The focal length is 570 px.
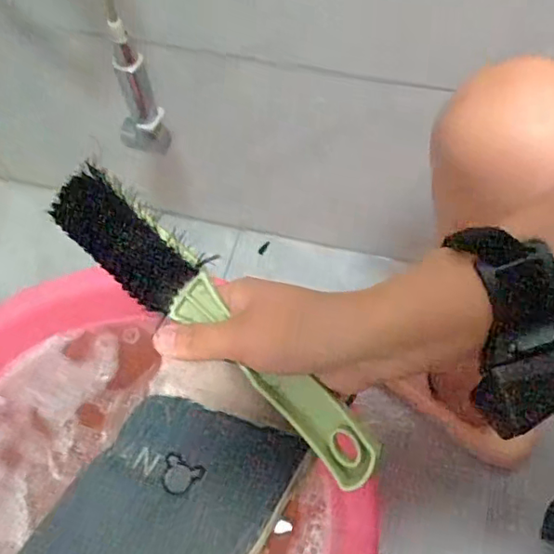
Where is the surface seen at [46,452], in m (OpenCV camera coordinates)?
(-0.237, 0.180, 0.586)

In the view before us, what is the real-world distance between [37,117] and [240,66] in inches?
13.39

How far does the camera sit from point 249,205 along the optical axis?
77.0cm

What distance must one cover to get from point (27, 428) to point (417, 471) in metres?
0.437

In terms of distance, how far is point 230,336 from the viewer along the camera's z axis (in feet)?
0.958

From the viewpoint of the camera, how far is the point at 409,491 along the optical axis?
660mm

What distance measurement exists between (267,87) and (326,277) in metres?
0.302

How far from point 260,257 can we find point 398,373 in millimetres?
549

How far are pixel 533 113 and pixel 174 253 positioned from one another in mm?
223

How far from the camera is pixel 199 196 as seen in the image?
77.3cm

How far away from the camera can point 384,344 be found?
0.276 m

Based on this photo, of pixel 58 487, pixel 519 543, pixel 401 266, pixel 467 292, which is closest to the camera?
pixel 467 292

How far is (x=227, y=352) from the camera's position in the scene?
11.48 inches

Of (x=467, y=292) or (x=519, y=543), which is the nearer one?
(x=467, y=292)

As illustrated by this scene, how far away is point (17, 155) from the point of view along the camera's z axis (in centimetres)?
83.4

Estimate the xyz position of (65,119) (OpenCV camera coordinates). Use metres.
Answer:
(-0.280, -0.208, 0.754)

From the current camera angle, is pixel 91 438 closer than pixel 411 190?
Yes

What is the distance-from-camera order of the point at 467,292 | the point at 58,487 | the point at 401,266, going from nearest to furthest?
the point at 467,292 < the point at 58,487 < the point at 401,266

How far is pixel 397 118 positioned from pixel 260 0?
0.181 meters

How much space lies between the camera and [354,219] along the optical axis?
0.758 meters

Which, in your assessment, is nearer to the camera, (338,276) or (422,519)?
(422,519)

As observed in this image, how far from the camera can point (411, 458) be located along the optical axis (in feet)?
2.194

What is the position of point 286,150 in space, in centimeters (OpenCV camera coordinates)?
(1.2, -15.0, 67.2)
